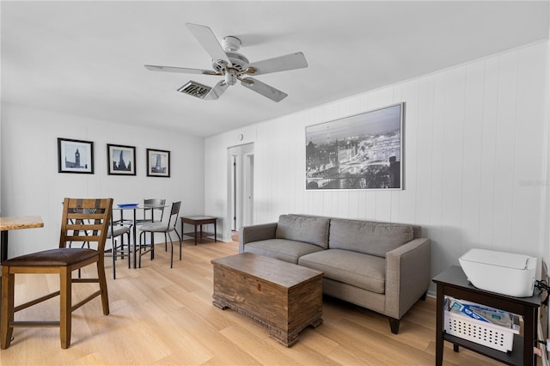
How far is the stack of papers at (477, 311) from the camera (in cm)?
148.9
